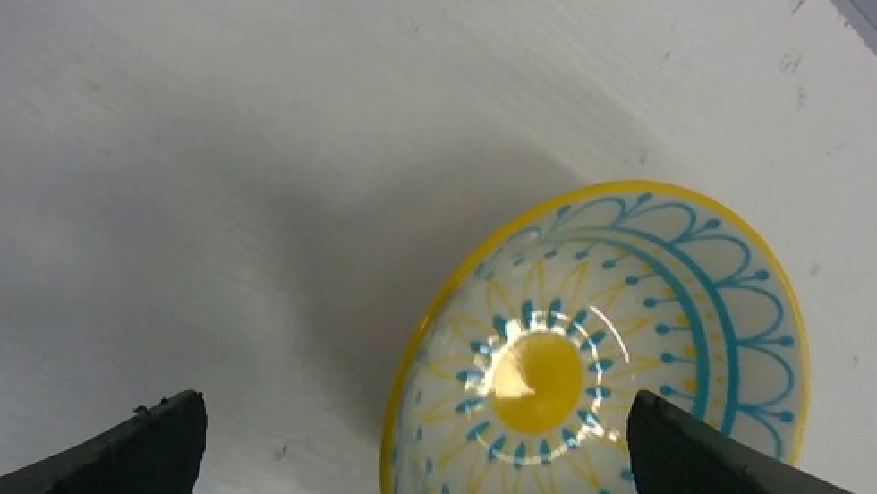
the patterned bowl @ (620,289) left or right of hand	right
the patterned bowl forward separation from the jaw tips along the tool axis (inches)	2.4
